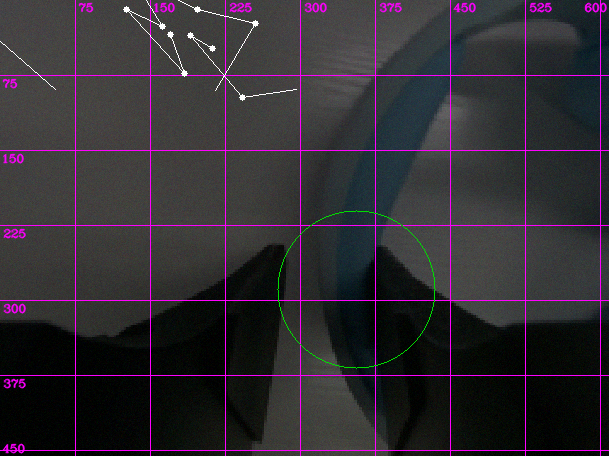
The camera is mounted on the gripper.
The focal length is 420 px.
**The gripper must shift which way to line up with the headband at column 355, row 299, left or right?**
Right.

